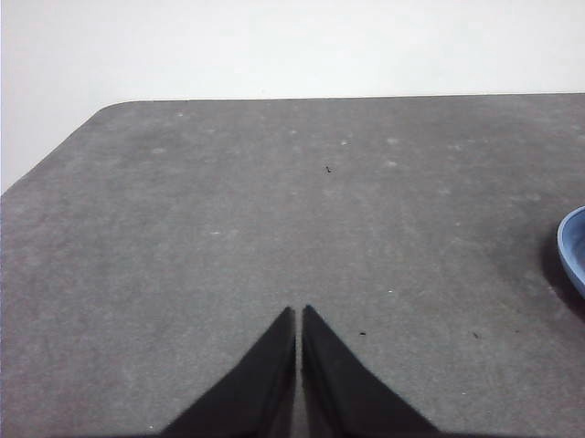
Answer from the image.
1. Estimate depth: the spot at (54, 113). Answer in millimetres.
It's roughly 682 mm from the lens.
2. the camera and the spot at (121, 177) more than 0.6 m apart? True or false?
False
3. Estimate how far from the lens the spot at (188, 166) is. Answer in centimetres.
The spot at (188, 166) sits about 48.0 cm away.
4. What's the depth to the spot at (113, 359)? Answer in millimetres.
Approximately 254 mm.
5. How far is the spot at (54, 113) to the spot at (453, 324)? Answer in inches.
About 27.2 in.
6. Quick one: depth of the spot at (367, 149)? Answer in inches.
The camera is 20.6 in from the spot at (367, 149).
